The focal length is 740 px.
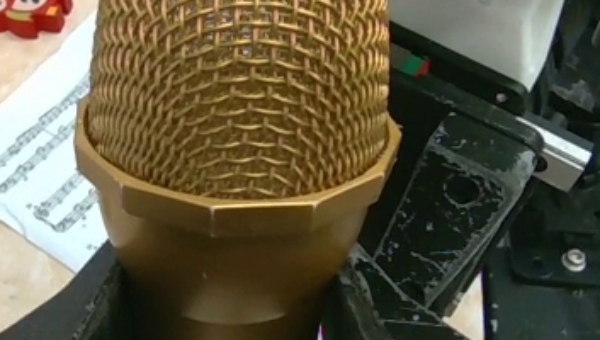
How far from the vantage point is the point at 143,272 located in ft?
0.360

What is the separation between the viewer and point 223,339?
0.377 feet

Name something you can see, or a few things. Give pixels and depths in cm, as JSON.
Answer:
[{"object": "gold microphone", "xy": [238, 89], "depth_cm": 9.5}]

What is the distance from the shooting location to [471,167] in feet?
0.544

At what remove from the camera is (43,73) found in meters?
0.528

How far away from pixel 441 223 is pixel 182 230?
0.089 metres

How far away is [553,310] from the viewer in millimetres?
428

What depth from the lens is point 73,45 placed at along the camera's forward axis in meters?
0.546

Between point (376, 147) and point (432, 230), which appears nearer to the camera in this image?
point (376, 147)

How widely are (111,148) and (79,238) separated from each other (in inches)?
14.31

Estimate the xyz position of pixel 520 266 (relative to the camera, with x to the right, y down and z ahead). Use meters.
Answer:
(0.127, 0.055, 0.439)

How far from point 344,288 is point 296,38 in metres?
0.041

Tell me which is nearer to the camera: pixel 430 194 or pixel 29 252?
pixel 430 194

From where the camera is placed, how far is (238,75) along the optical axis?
9.4 centimetres

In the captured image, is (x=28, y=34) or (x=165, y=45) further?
(x=28, y=34)

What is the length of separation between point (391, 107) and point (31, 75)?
41.8 cm

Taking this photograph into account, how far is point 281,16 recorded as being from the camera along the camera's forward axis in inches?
3.74

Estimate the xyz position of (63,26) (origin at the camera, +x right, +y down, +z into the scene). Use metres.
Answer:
(-0.188, -0.114, 0.567)
